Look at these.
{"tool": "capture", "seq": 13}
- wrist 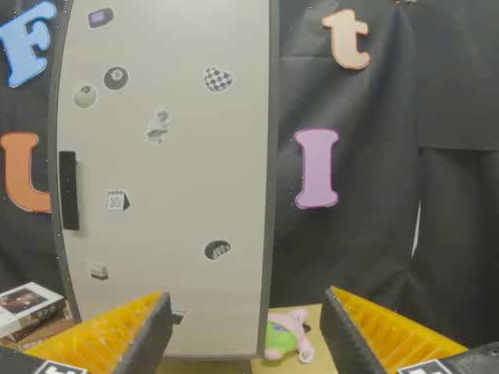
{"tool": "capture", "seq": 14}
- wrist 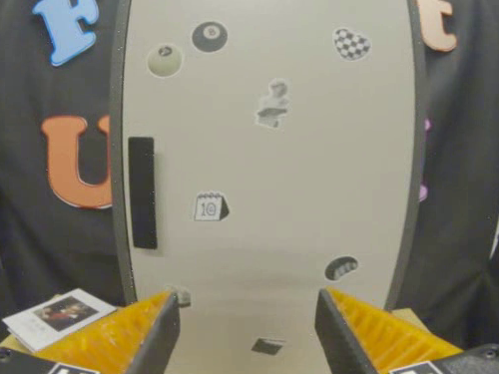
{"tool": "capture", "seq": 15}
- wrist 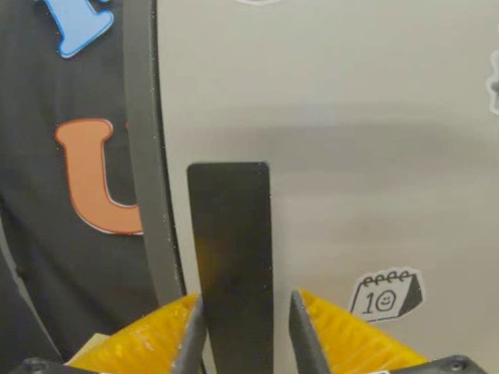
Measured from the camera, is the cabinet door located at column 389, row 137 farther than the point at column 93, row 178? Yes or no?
no

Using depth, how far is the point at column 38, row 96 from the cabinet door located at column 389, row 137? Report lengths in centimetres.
They're about 85.3 cm apart.

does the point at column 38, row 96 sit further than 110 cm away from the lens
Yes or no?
no

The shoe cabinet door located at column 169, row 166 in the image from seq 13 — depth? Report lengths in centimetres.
Approximately 49.7 cm.

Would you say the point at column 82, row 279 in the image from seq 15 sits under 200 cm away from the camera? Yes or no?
yes

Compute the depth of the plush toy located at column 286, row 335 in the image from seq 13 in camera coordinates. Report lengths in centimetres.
About 76.0 cm.

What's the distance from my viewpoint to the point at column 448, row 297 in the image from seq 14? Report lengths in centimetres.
109.5 cm or so.

